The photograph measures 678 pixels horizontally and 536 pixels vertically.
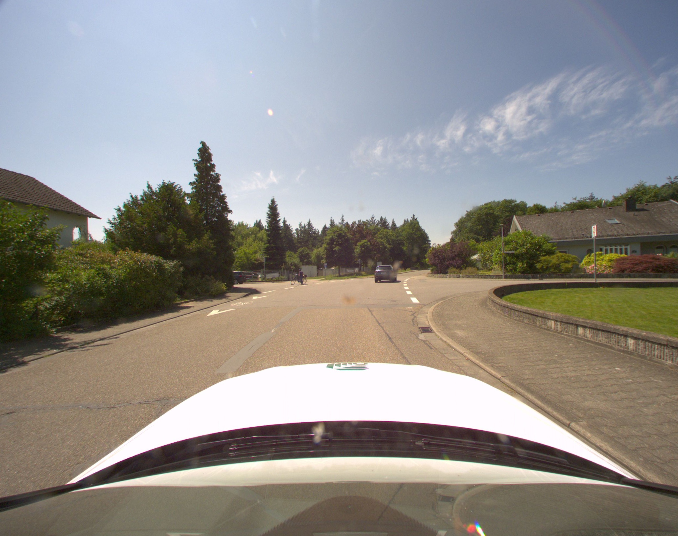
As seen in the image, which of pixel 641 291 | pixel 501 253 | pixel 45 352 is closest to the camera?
pixel 45 352

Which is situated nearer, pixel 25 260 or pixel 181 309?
pixel 25 260

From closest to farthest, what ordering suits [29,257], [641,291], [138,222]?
[29,257], [641,291], [138,222]

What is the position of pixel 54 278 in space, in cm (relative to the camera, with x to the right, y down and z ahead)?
(-849, 34, 743)

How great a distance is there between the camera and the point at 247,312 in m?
9.62

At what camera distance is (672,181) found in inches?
2870

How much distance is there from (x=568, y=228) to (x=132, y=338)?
119ft

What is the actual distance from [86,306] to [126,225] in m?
10.0

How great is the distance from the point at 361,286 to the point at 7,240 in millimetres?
16282

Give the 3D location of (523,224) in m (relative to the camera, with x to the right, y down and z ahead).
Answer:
(21.50, -4.99, 30.32)

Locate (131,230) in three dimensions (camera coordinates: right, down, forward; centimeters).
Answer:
(-1264, -213, 1513)

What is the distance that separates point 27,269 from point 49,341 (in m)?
1.77

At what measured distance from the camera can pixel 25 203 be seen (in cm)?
1420

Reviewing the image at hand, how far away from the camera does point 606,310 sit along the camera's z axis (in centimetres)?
722

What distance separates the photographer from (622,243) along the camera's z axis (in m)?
23.8

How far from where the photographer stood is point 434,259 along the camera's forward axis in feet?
108

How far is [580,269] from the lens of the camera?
22.9m

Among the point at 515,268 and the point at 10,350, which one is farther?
the point at 515,268

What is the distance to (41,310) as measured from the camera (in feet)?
22.2

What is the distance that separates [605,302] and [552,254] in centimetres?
1910

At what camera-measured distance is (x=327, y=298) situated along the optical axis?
12388 mm

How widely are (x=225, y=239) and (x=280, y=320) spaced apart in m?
16.0
